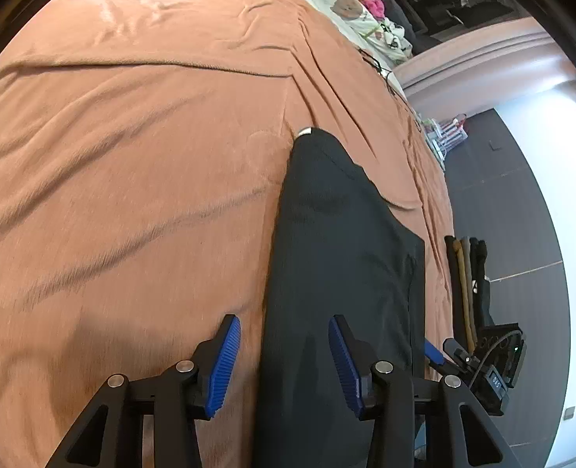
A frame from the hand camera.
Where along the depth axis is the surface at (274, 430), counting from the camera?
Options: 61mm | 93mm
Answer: 93mm
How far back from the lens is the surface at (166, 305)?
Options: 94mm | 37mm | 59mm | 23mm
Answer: 94mm
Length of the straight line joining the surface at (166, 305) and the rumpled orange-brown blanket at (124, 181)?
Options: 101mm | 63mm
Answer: 63mm
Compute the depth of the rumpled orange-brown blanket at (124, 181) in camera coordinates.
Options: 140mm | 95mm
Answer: 95mm
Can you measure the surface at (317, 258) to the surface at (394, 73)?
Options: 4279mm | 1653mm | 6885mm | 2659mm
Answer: 1653mm
